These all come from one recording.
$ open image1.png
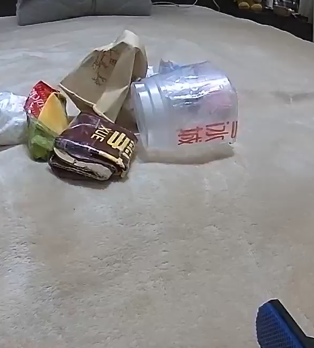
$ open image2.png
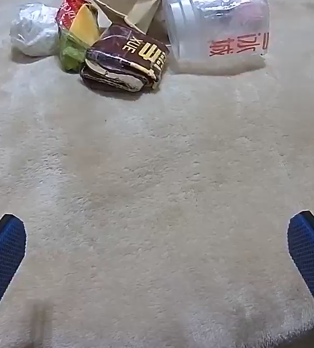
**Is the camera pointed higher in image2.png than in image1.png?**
no

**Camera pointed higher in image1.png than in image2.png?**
yes

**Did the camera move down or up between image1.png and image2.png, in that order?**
down

